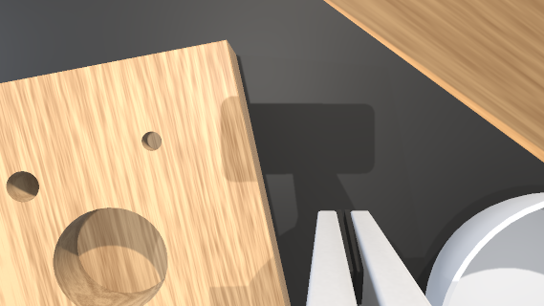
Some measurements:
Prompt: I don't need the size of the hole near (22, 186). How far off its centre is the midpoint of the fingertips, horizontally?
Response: 4.7 inches.

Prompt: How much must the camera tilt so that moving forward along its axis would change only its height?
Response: 7 deg.

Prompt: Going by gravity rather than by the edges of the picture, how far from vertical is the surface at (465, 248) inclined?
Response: 5 deg.

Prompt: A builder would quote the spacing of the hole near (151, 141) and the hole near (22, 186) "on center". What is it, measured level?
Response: 2.2 inches.

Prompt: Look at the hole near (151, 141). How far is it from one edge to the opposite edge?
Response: 0.3 inches.

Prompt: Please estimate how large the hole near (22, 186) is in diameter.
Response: 0.5 inches.

